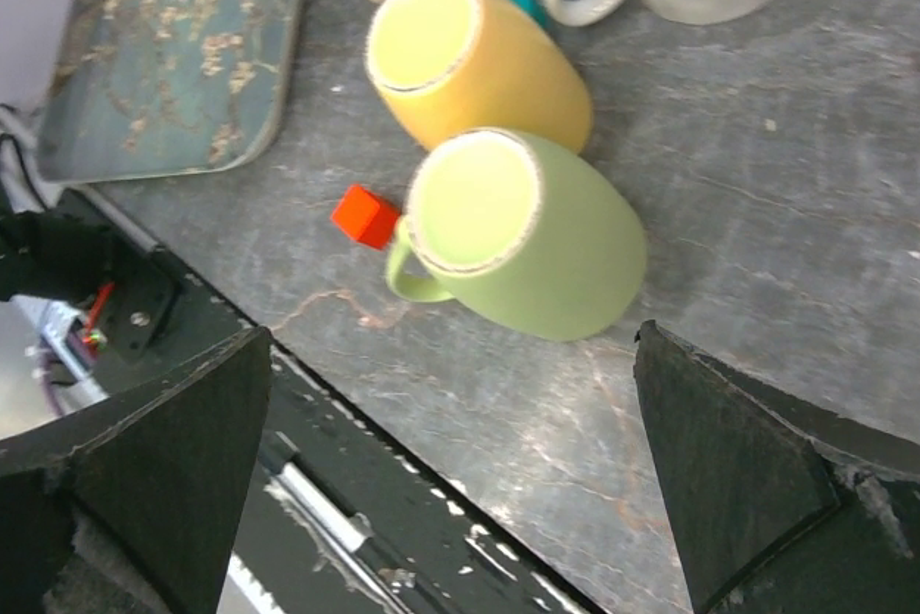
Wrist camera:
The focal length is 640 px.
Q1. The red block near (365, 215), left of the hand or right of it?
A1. left

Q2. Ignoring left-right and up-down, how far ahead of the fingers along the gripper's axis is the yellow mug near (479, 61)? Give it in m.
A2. 0.14 m

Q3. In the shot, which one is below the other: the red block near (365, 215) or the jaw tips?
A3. the jaw tips

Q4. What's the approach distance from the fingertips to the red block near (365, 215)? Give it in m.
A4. 0.17 m

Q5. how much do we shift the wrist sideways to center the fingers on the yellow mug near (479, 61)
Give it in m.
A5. 0.01 m right

